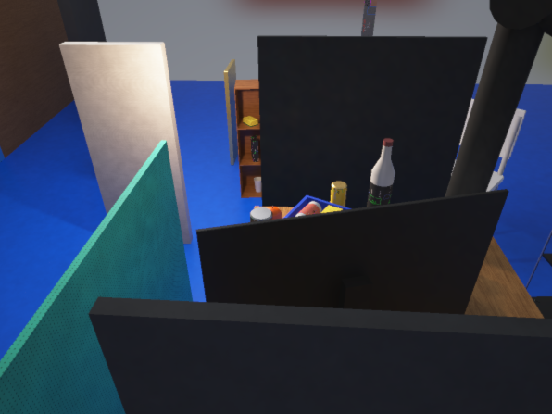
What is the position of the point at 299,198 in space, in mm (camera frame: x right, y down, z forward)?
(112, -40, 1928)

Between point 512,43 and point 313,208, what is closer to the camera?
point 512,43

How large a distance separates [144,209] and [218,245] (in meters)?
0.631

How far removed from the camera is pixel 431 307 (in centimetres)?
92.5

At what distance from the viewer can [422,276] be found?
33.84 inches

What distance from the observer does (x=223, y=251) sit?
2.323 feet

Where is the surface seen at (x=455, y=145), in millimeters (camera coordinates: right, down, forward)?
(762, -260, 1734)

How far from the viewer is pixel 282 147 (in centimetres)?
179.0

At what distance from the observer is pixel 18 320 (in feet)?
6.826

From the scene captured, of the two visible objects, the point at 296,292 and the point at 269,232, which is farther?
the point at 296,292

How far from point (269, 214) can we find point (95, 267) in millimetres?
547

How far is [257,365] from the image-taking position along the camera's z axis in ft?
1.220

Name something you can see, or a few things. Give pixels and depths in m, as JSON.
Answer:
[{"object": "monitor", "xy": [355, 256], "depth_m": 0.784}, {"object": "bottle", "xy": [382, 178], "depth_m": 1.351}]

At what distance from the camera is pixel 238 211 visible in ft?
9.569

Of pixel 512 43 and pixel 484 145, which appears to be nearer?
pixel 512 43

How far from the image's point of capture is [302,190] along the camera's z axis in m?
1.902

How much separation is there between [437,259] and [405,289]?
0.093 m

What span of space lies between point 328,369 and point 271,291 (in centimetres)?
42.2
